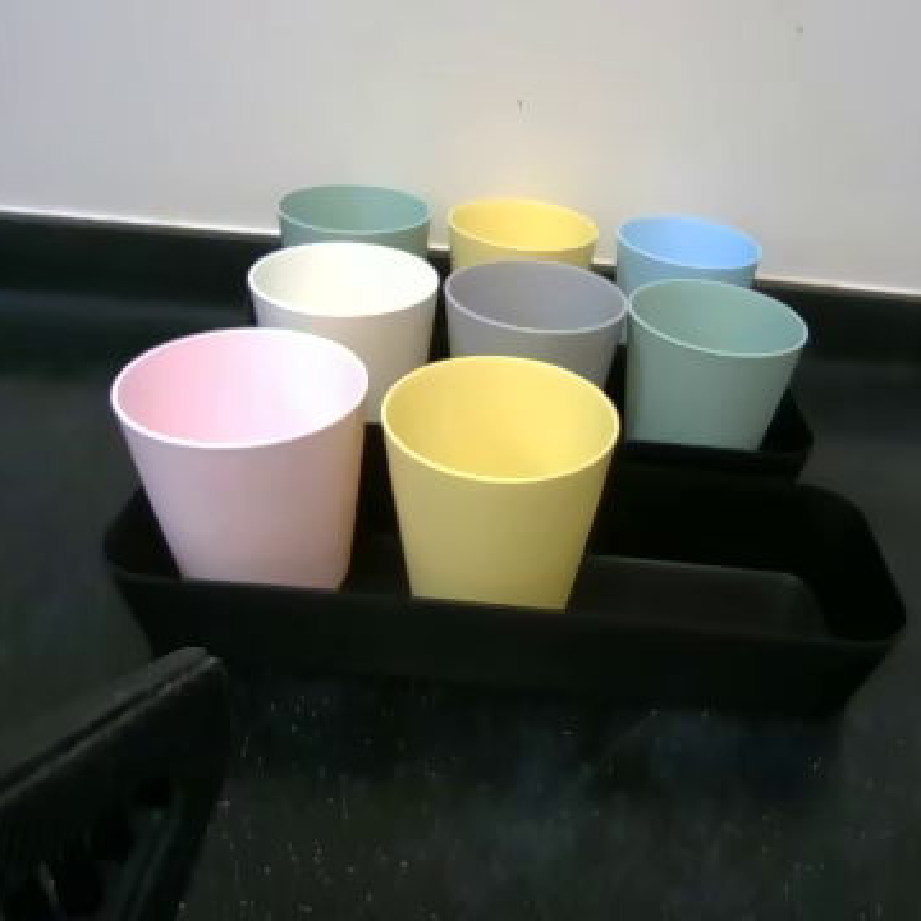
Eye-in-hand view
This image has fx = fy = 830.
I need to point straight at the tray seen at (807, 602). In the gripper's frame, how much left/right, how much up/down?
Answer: right by 7.7 centimetres, then down by 12.2 centimetres
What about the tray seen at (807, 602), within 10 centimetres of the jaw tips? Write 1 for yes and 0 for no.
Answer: 0
